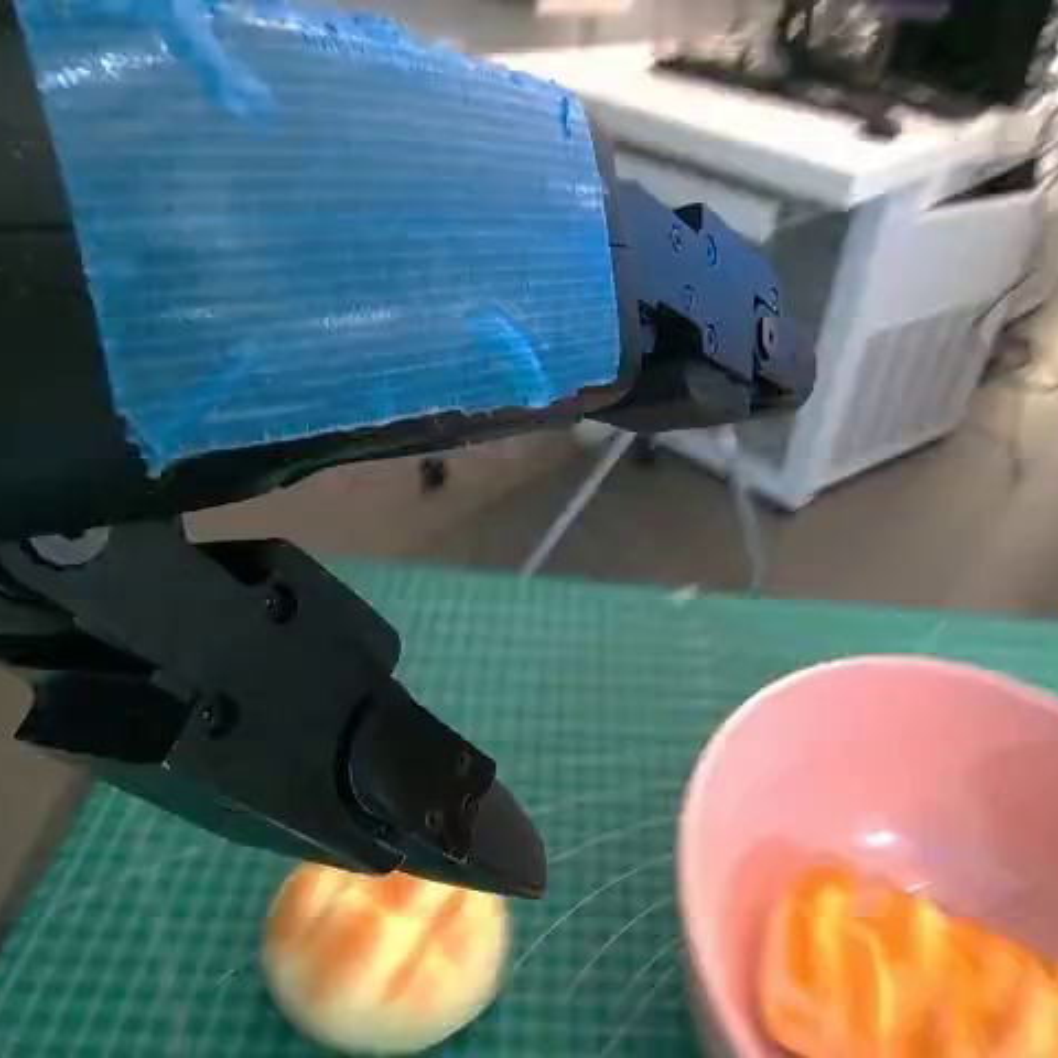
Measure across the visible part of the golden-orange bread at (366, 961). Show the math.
Real size ≈ 7.7 cm
Edges: (262, 951), (501, 976)
Size in the image = √((501 - 262)² + (976 - 951)²) = 240 px
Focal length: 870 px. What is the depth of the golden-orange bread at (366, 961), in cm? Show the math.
Distance from the camera = focal length · real size / size in the image = 870 · 7.7 / 240 = 27.9 cm
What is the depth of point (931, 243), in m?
1.37
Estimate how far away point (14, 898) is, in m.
0.31
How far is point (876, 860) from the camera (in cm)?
35.3
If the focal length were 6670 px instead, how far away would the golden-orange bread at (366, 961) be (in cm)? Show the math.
Distance from the camera = focal length · real size / size in the image = 6670 · 7.7 / 240 = 214.0 cm
